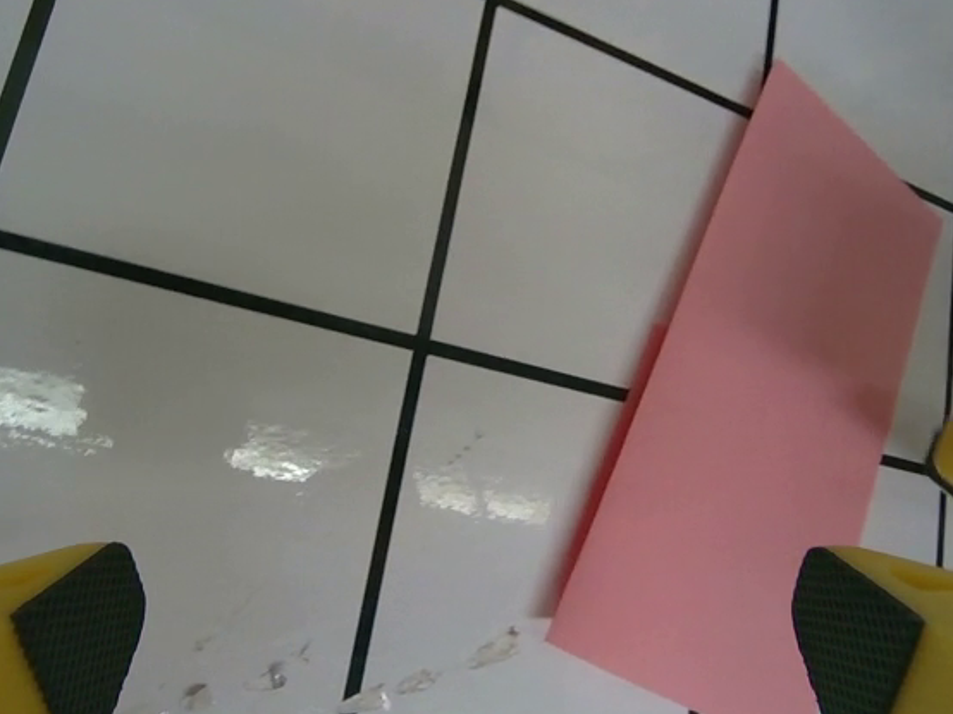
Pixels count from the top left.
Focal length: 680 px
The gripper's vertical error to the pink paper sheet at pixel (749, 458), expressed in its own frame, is 0.054 m down.
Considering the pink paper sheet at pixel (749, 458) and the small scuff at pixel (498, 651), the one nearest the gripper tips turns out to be the small scuff.
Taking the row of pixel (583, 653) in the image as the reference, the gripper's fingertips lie above it.
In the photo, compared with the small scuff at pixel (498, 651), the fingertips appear higher.
